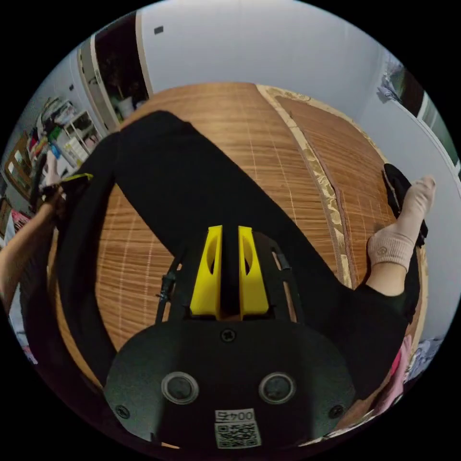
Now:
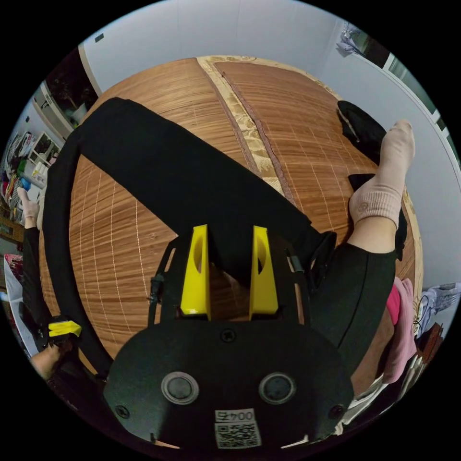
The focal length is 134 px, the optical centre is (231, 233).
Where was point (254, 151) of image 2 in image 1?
[335, 225]
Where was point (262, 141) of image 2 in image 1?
[339, 213]
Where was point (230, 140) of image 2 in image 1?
[317, 207]
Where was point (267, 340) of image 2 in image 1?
on the gripper
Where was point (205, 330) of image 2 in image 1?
on the gripper
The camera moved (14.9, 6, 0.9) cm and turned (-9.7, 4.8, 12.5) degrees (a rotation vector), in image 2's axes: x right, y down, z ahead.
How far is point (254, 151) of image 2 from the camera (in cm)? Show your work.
Match in image 1: (335, 225)
Lens distortion: too large to triangulate
Estimated depth: about 24.4 cm
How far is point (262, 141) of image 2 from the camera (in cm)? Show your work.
Match in image 1: (339, 213)
Lens distortion: too large to triangulate
Estimated depth: about 25.1 cm
